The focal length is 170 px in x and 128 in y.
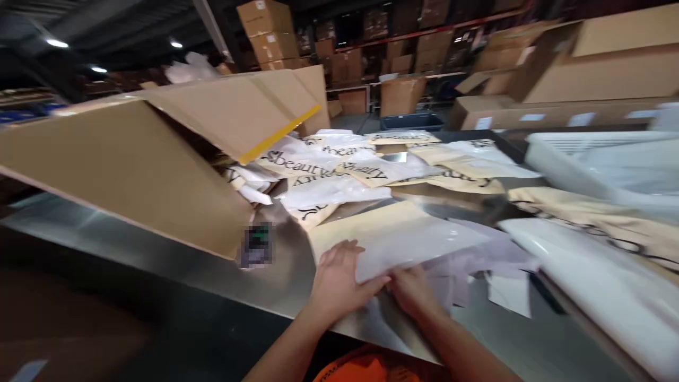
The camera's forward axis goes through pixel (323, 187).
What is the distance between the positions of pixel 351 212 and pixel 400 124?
136.1 cm

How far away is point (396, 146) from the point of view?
885 mm

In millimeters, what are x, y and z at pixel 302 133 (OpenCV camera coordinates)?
(-124, -422, 980)

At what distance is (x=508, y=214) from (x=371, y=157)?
0.537 metres

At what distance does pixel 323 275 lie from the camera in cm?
27.0

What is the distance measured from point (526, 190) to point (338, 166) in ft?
1.916

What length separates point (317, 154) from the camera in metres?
0.818

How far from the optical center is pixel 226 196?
0.490 m

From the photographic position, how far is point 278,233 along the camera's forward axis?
2.192ft

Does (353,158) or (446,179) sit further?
(353,158)

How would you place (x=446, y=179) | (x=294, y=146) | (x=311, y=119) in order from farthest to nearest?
(x=311, y=119), (x=294, y=146), (x=446, y=179)

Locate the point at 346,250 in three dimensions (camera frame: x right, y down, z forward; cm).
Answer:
(4.1, 14.8, 29.7)

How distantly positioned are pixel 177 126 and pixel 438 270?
674 mm

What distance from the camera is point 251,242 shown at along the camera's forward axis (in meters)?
0.505

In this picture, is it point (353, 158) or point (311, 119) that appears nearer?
point (353, 158)

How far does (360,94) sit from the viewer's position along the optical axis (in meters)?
3.590

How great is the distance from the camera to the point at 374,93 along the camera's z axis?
3.569m

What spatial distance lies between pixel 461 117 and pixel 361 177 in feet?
5.422

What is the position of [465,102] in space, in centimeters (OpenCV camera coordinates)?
(131.9, -105.1, 155.3)

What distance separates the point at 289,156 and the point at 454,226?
672 millimetres

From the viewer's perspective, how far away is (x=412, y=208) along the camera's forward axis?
537 mm

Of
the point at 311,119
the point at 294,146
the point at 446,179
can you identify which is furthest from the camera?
the point at 311,119

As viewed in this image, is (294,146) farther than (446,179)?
Yes
